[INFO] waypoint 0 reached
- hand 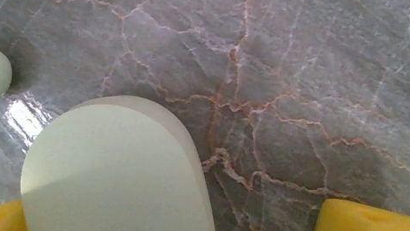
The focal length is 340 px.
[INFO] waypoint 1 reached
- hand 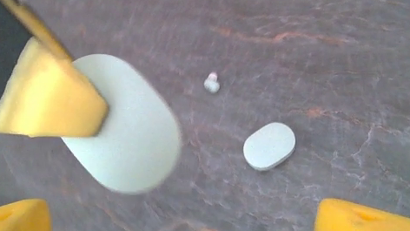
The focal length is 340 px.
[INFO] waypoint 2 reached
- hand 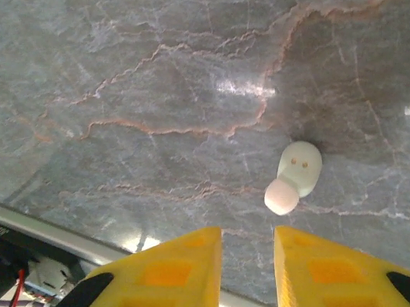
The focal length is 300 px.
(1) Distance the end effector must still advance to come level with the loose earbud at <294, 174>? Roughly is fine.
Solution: 2 cm.
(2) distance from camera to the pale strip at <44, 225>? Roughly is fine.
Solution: 25 cm.
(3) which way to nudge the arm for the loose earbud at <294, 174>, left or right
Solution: Right.
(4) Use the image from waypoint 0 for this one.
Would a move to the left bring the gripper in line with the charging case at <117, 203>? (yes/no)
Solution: Yes.
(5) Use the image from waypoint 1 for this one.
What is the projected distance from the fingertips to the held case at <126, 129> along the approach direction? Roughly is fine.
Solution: 4 cm.
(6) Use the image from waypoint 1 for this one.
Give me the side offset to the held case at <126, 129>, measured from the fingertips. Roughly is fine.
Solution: 2 cm to the left.
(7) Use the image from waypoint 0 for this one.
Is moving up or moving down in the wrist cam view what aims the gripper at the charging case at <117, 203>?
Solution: Up.
